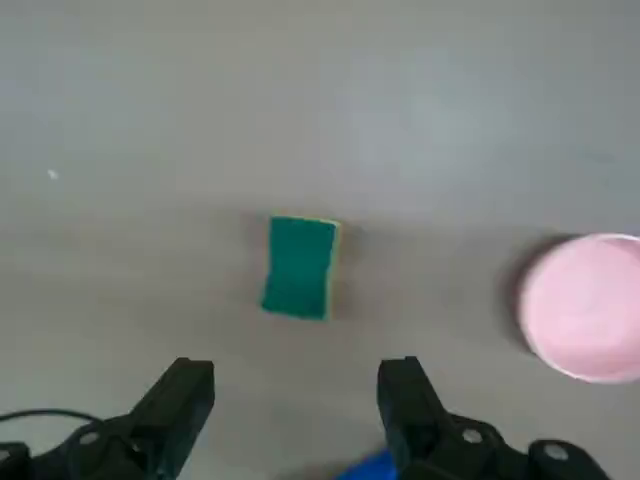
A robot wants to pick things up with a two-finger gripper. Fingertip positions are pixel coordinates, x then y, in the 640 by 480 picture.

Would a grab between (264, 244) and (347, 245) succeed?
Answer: Yes

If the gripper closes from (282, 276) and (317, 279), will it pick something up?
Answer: No

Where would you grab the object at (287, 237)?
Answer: [[263, 257], [342, 269]]

